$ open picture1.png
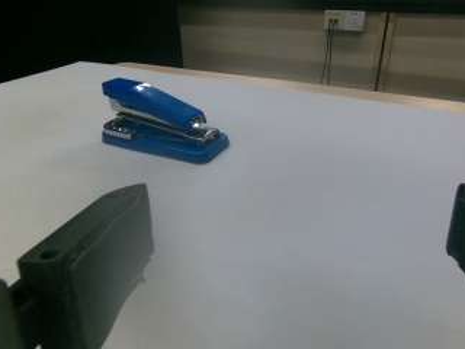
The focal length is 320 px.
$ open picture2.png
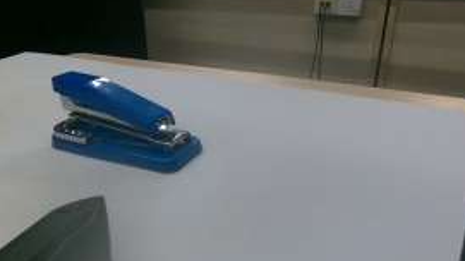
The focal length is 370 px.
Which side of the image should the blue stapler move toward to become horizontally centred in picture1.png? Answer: Right.
